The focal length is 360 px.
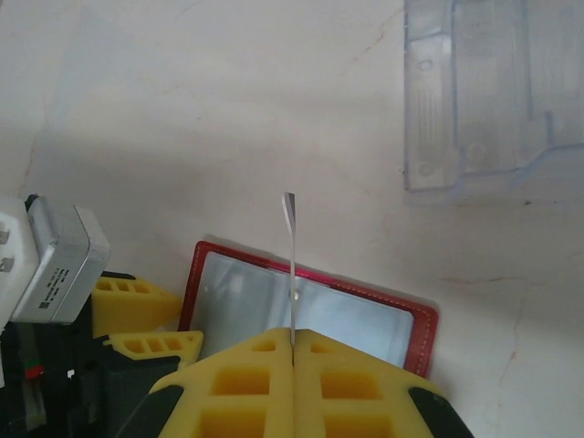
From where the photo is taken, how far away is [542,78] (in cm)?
17.6

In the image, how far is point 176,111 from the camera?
293 mm

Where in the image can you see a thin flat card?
[289, 206]

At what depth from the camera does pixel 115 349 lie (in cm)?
17.7

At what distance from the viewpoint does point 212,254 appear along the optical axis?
0.822 feet

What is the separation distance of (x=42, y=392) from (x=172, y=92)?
23.2 centimetres

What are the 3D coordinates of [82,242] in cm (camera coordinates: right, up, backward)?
(-8.7, -1.0, -14.9)

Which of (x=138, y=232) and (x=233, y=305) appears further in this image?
(x=138, y=232)

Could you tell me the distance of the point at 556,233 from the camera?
163mm

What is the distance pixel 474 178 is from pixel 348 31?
0.411 ft

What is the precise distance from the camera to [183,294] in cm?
25.8

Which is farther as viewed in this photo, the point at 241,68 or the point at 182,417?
the point at 241,68

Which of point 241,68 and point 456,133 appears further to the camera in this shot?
point 241,68

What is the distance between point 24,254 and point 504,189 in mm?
214

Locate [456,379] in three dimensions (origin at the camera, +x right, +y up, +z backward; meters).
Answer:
(0.080, -0.077, -0.172)

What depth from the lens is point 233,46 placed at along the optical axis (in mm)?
276

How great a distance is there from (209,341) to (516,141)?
215 mm

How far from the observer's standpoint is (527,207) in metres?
0.170
